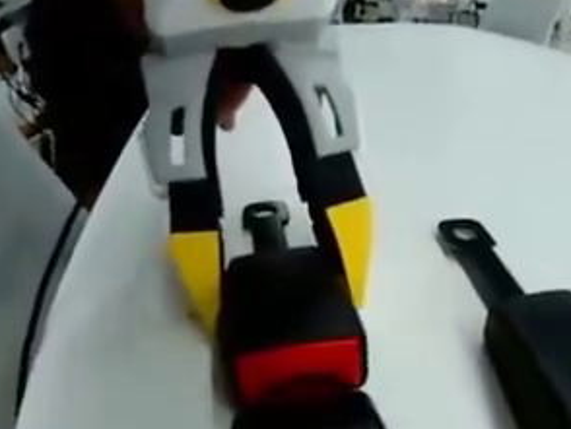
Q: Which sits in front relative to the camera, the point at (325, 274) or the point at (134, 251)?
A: point at (325, 274)
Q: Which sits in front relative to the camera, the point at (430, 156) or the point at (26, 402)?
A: point at (26, 402)
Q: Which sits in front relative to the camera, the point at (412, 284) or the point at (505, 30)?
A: point at (412, 284)
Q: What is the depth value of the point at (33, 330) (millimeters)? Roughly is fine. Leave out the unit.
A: 195
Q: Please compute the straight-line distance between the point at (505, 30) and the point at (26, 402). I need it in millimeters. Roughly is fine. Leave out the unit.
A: 1704
